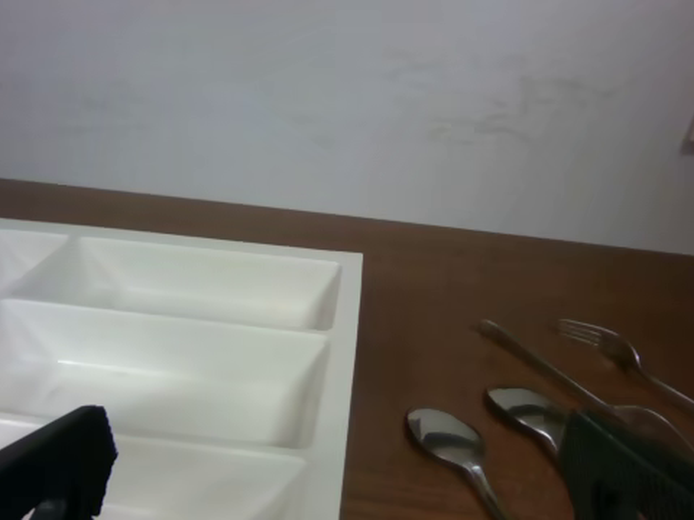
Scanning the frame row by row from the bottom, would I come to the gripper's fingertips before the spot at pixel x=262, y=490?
No.
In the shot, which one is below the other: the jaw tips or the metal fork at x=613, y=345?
In the shot, the jaw tips are below the metal fork at x=613, y=345.
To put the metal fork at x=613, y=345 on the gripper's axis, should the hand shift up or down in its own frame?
In the gripper frame, the vertical direction toward the metal fork at x=613, y=345 is down.
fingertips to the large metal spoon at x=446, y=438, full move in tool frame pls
Your fingertips get to the large metal spoon at x=446, y=438 if you move the hand 3.0 inches to the right, 6.7 inches down and 6.5 inches forward.
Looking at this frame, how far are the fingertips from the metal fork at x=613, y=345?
Right now, the metal fork at x=613, y=345 is 16.2 inches from the gripper tips.
